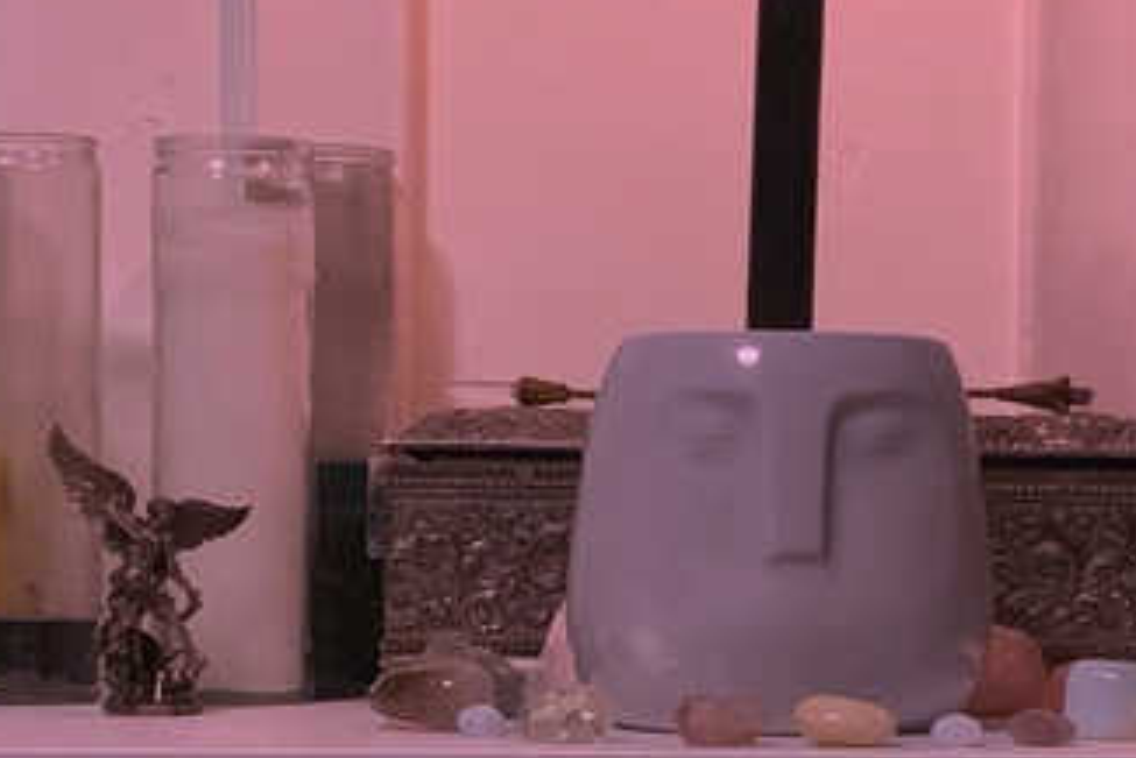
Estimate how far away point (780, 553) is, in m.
0.837
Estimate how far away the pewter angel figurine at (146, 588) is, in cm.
89.7
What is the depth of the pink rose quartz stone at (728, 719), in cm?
79.7
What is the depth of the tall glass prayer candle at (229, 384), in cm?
95.3
